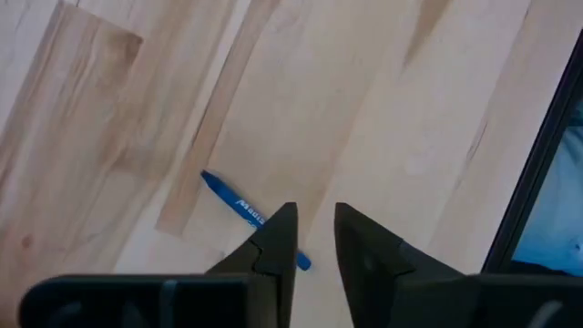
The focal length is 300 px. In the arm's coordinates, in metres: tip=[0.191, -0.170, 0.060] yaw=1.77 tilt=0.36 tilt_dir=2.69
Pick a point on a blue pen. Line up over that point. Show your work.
Blue pen: pixel (247, 214)
Going straight down, the gripper lands at: (282, 188)
Offset right in the picture ≈ -0.023 m
Offset up in the picture ≈ -0.014 m
Picture right, in the arm's axes = (cos(yaw), sin(yaw)) = (cos(1.77), sin(1.77)) = (-0.198, 0.980)
Picture up, in the arm's axes = (-sin(yaw), cos(yaw)) = (-0.980, -0.198)
Move = offset right * picture right + offset up * picture up = -0.023 * (-0.198, 0.980) + (-0.014) * (-0.980, -0.198) = (0.018, -0.020) m
Goal = tip + move = (0.191, -0.170) + (0.018, -0.020) = (0.209, -0.190) m
Length of the move = sqrt(0.018^2 + (-0.020)^2) = 0.027 m
Lined up already (within 0.02 m)? 0.027 >= 0.02, so no
